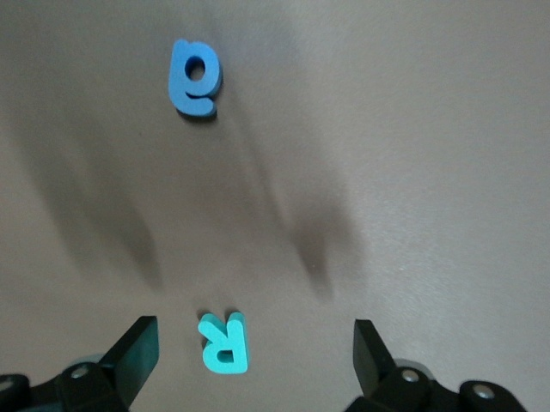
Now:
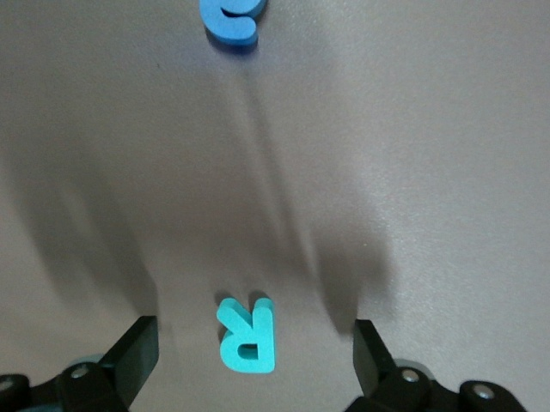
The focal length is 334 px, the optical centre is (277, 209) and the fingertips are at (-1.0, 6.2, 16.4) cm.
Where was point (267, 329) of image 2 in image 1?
[239, 337]
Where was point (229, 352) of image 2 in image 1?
[210, 357]
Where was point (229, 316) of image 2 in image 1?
[208, 328]
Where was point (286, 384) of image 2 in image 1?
[259, 381]
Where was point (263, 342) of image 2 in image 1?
[237, 348]
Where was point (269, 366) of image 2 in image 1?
[243, 368]
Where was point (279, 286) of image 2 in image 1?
[248, 301]
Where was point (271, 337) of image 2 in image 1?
[243, 344]
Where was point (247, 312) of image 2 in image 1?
[223, 325]
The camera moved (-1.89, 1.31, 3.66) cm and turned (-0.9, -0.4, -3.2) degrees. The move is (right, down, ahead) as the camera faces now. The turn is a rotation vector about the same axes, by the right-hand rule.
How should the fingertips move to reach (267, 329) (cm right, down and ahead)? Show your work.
Same point in image 1: (239, 337)
Lens distortion: small
Corrected for the turn = (239, 337) rotated by (0.9, 0.4, 3.2) degrees = (235, 329)
Disparity in x = 235 - 267 = -32 px
Pixels from centre = 235 - 277 = -42 px
Depth = (focal length × move right - pixels from centre × move ahead) / disparity = (334 × (-1.89) - (-42) × 3.66) / (-32) = (-631.26 - (-153.72)) / (-32) = -477.54 / (-32) = 14.9 cm
Right of the camera = (x - centre x) × depth / focal length = (267 - 277) × 14.9 / 334 = -0.4 cm
Down from the camera = (y - centre y) × depth / focal length = (329 - 209) × 14.9 / 334 = 5.4 cm
From the fingertips = (right, down, depth) - fingertips = (-0.4, 5.4, 14.9) - (-1.0, 6.2, 16.4) = (0.6, -0.8, -1.5) cm
Would the fingertips close on that exact spot? yes
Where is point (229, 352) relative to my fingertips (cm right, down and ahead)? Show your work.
Same point in image 1: (210, 357)
Lens distortion: small
Corrected for the turn = (210, 357) rotated by (0.9, 0.4, 3.2) degrees = (205, 347)
Disparity in x = 205 - 229 = -24 px
Pixels from centre = 205 - 277 = -72 px
Depth = (focal length × move right - pixels from centre × move ahead) / disparity = (334 × (-1.89) - (-72) × 3.66) / (-24) = (-631.26 - (-263.52)) / (-24) = -367.74 / (-24) = 15.3 cm
Right of the camera = (x - centre x) × depth / focal length = (229 - 277) × 15.3 / 334 = -2.2 cm
Down from the camera = (y - centre y) × depth / focal length = (352 - 209) × 15.3 / 334 = 6.6 cm
From the fingertips = (right, down, depth) - fingertips = (-2.2, 6.6, 15.3) - (-1.0, 6.2, 16.4) = (-1.2, 0.4, -1.1) cm
Would the fingertips close on that exact spot? yes
